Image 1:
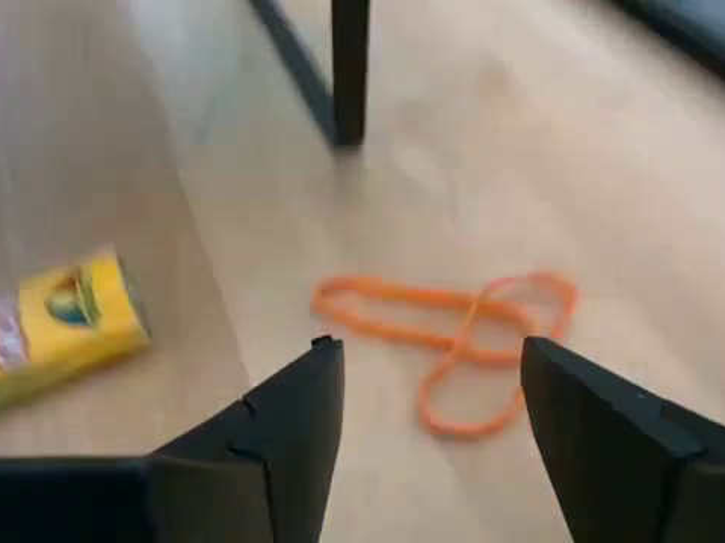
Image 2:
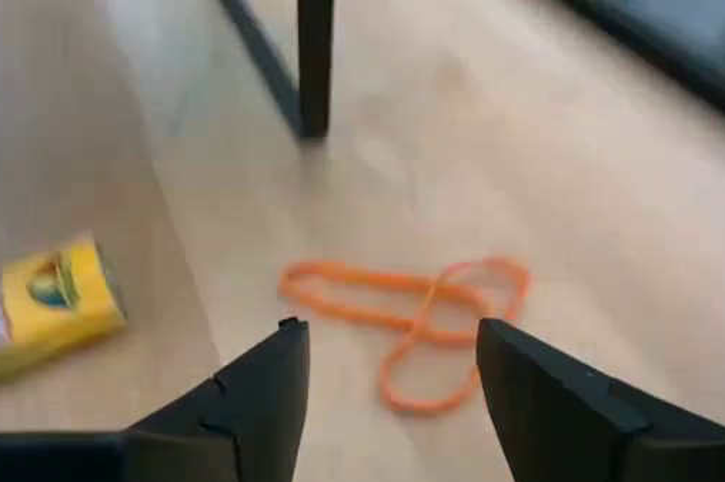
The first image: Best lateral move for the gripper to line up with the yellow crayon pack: left.
